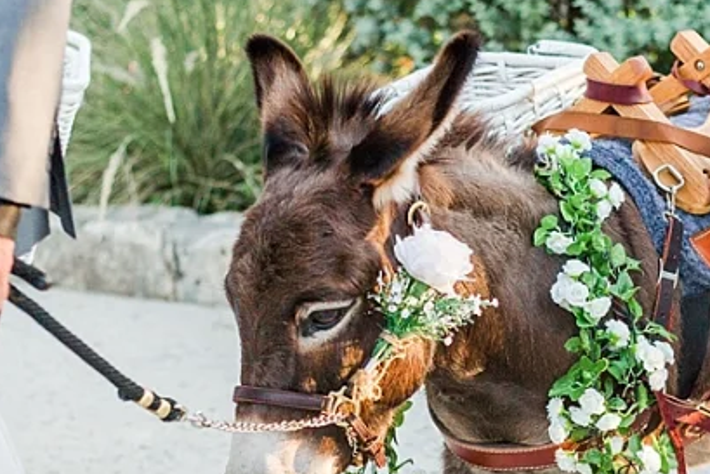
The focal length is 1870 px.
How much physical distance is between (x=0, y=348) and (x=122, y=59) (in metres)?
1.61

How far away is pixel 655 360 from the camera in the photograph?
3.17 m

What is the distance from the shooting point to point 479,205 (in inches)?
123

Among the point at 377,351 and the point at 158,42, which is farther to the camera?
the point at 158,42

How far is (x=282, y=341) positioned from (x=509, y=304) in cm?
46

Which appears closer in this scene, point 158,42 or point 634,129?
point 634,129

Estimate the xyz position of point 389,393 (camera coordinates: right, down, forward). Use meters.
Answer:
(0.06, 0.25, 2.98)

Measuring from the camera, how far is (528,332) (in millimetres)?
3176

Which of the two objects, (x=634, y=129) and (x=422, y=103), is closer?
(x=422, y=103)

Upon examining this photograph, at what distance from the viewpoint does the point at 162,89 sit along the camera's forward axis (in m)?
7.42

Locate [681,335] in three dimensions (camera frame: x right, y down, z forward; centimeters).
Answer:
(59, 18, 334)

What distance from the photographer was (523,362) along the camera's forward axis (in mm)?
3201

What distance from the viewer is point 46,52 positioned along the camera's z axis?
2.35m

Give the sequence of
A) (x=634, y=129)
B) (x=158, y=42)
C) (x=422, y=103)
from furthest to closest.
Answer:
1. (x=158, y=42)
2. (x=634, y=129)
3. (x=422, y=103)

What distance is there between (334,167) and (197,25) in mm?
4779

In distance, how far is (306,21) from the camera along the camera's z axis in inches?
297

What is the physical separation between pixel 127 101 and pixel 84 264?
2.29 ft

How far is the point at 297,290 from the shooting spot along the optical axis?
9.37 feet

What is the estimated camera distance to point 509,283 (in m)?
3.14

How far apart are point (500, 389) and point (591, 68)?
0.68 m

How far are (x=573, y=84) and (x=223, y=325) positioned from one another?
10.9ft

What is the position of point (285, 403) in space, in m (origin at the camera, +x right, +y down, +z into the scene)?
(-0.11, 0.26, 2.86)

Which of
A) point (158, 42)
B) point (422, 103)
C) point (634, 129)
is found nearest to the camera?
point (422, 103)
